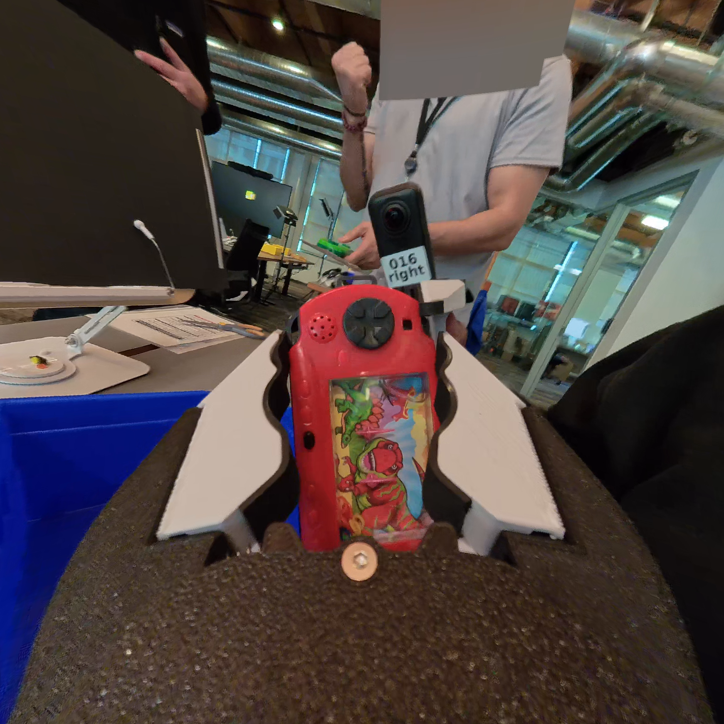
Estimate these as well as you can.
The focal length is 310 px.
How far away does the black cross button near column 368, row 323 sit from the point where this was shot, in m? ~0.128 m.
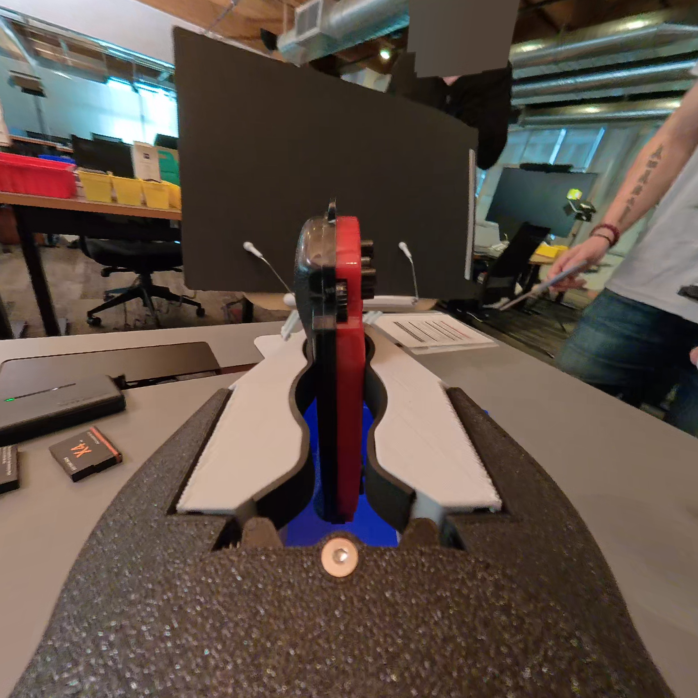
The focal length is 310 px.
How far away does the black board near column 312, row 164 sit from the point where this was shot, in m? ~0.421 m.
